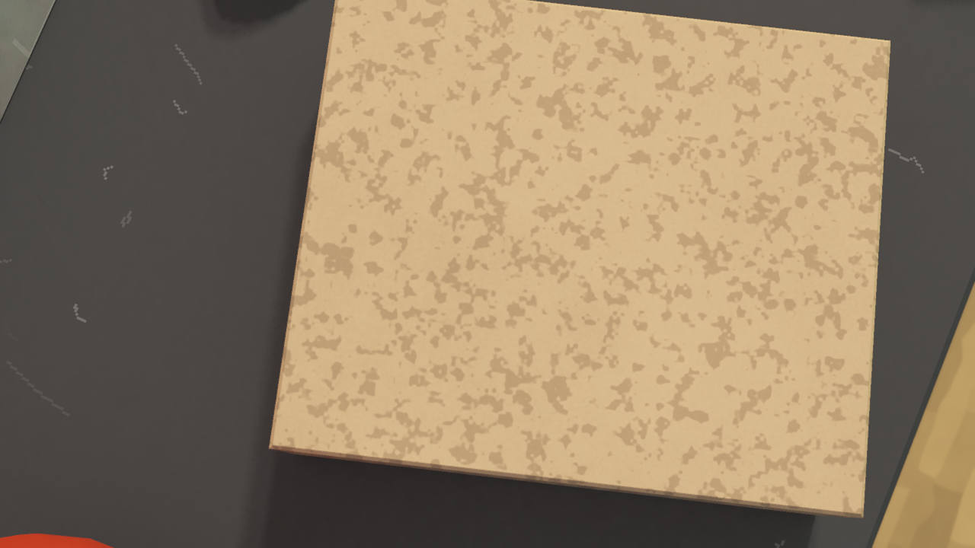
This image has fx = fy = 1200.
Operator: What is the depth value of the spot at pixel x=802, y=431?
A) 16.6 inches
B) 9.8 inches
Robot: B
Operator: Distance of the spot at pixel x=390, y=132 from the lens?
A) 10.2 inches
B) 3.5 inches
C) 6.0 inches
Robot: A
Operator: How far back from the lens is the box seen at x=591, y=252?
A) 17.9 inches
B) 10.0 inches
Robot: B
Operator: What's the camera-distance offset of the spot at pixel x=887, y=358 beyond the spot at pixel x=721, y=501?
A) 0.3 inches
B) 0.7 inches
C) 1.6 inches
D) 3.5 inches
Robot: C
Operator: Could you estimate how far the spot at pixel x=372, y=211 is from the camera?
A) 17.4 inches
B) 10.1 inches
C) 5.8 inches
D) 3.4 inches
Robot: B
